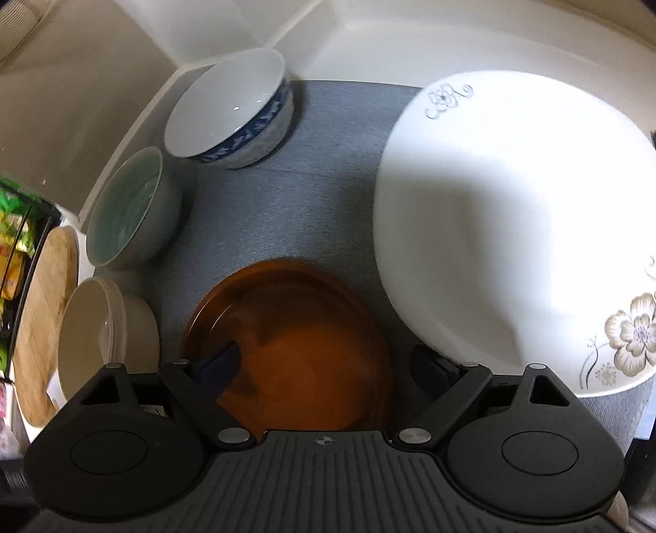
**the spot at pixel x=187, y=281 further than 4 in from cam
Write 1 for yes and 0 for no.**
1

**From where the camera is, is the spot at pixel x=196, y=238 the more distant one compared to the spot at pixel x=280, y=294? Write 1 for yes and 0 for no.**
1

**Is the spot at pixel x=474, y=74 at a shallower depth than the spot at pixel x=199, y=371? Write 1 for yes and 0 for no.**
0

